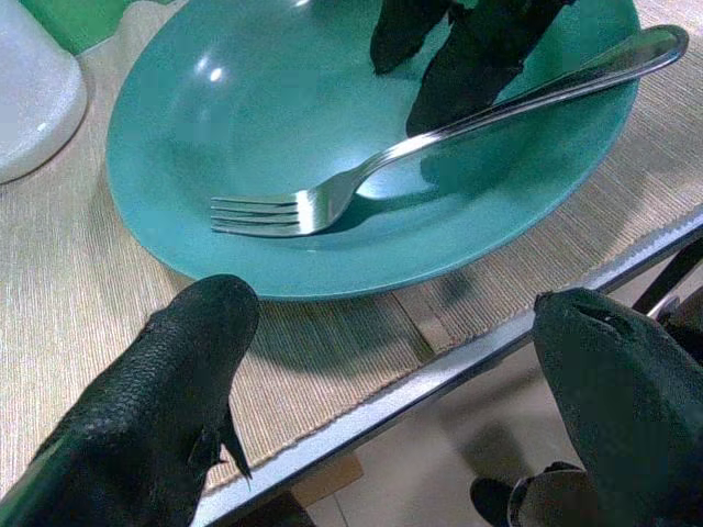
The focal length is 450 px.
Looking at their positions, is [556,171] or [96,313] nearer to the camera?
[556,171]

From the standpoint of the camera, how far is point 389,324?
160 millimetres

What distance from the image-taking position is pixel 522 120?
16.6 centimetres

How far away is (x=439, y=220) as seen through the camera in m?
0.153

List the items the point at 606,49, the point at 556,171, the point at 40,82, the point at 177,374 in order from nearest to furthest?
the point at 177,374 → the point at 556,171 → the point at 606,49 → the point at 40,82

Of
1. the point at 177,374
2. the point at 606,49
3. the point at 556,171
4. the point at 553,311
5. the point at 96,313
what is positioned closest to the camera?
the point at 177,374

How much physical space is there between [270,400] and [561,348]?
0.350 ft

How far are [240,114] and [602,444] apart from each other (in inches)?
8.18

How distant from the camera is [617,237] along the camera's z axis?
15.4 centimetres

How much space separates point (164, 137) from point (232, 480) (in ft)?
0.504

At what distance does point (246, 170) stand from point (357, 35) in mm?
91

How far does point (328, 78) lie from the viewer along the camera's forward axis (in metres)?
0.218

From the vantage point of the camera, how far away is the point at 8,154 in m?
0.246

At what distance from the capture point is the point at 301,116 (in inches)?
8.39

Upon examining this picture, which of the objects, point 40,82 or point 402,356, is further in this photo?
point 40,82

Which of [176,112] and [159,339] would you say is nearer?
[159,339]

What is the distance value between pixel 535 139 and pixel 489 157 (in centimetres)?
1.7

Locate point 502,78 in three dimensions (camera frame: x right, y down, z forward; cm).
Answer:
(4.9, -6.2, 14.7)

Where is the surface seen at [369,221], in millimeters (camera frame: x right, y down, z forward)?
(6, -17, 170)

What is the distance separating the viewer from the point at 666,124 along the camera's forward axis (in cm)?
16.8

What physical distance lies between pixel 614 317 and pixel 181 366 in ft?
0.240

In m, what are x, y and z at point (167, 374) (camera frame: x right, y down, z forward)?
(-0.027, 0.016, 0.065)

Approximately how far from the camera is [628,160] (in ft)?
0.541
